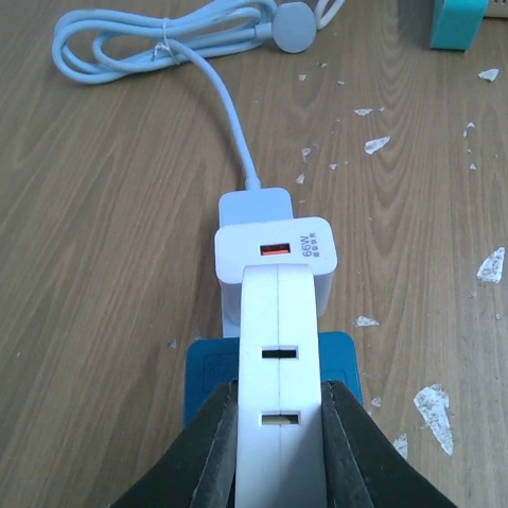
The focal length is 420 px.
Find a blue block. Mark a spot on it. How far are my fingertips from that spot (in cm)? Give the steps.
Where the fingertips would meet: at (281, 408), depth ≈ 9.5 cm
Blue block: at (457, 18), depth ≈ 31.5 cm
Forward = object depth - fingertip depth = 31.5 - 9.5 = 22.0 cm
Right of the fingertips ≈ 13.6 cm
Down from the fingertips ≈ -21.8 cm
Distance = √(forward² + right² + down²) = √(22.0² + 13.6² + (-21.8)²) = 33.8 cm
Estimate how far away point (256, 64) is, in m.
0.351
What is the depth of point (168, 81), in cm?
34.7
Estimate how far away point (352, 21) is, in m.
0.370
